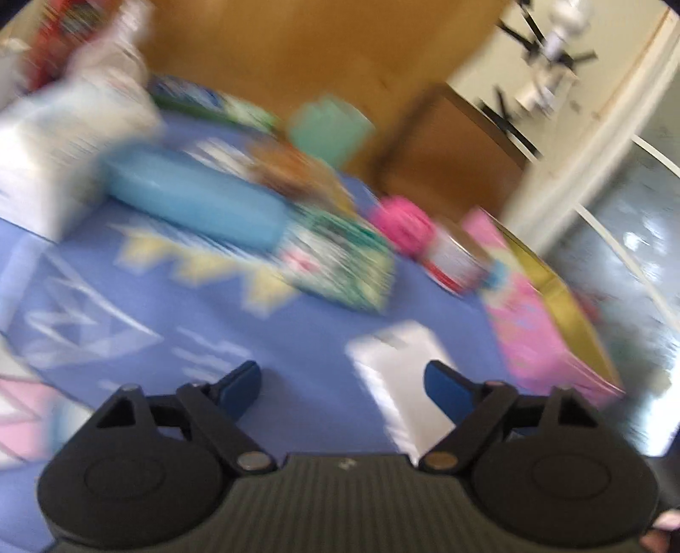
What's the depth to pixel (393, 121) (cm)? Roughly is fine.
I'd say 48 centimetres.
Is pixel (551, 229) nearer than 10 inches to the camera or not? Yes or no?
no
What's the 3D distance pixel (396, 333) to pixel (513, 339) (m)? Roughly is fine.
About 0.18 metres apart.
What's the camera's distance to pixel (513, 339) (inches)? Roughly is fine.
Its depth is about 13 inches.
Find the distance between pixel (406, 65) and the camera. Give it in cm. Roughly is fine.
Approximately 41 centimetres.
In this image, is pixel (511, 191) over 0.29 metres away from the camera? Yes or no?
yes
